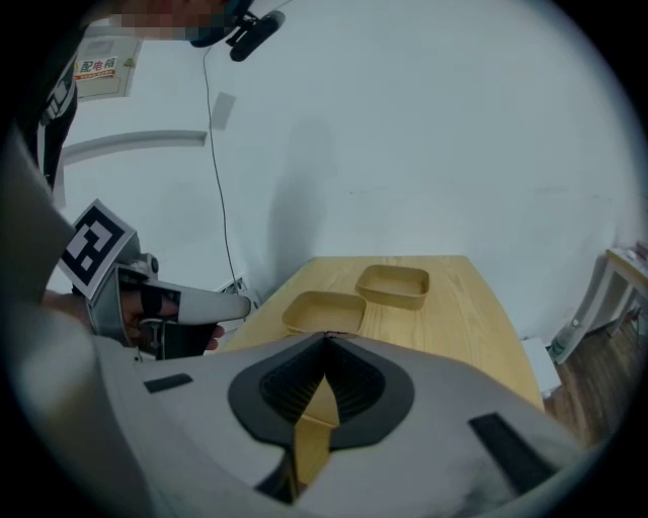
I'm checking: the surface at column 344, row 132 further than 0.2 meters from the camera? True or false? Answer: True.
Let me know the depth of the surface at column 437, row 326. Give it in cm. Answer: 23.7
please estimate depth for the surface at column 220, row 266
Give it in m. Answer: 0.697
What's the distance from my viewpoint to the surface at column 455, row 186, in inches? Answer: 14.1
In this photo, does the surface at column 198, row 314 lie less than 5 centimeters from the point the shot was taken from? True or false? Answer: False.
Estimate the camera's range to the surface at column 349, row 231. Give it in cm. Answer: 56.2
